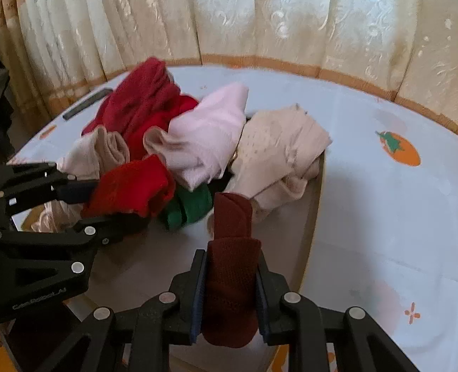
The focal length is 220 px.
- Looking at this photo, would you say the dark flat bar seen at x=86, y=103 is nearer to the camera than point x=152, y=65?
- nope
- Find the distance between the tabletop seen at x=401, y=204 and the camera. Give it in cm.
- 18.6 centimetres
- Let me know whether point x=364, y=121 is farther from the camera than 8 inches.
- yep
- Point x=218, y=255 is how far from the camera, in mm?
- 100 millimetres
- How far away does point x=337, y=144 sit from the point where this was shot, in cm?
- 26.2 centimetres
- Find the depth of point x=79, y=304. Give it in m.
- 0.140 metres
